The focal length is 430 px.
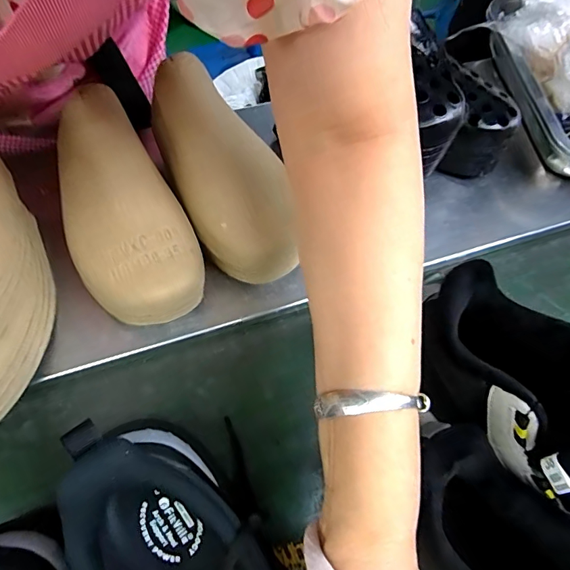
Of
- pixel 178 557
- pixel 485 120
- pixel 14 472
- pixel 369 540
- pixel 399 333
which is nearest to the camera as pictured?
pixel 369 540

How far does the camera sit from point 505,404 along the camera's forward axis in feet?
0.791

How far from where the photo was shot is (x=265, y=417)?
0.340 metres

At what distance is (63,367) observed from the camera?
0.324m

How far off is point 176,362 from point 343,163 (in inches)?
8.52

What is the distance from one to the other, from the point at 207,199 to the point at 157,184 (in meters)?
0.042

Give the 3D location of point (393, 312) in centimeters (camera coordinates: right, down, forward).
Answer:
(5.2, 1.3, 20.8)

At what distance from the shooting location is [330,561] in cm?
18.6

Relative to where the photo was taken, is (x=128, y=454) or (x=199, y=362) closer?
(x=128, y=454)

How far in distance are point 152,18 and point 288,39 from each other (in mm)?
327

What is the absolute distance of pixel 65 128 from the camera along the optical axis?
1.076ft

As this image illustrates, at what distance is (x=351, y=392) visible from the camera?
205 millimetres

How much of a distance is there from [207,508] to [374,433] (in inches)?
3.84

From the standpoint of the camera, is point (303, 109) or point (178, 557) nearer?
point (303, 109)

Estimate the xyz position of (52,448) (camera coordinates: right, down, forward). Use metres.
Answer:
(-0.176, 0.123, 0.314)

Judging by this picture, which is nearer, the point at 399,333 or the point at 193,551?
the point at 399,333

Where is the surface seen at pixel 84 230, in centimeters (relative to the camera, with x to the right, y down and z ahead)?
(-15.6, -4.2, 32.1)

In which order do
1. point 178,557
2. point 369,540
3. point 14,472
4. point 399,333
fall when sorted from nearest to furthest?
point 369,540 → point 399,333 → point 178,557 → point 14,472

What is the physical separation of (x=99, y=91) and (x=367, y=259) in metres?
0.248

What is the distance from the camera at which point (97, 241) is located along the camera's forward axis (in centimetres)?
31.3

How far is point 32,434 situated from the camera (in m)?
0.315

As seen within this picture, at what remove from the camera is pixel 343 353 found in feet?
0.703

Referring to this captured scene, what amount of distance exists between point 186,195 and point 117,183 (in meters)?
0.054
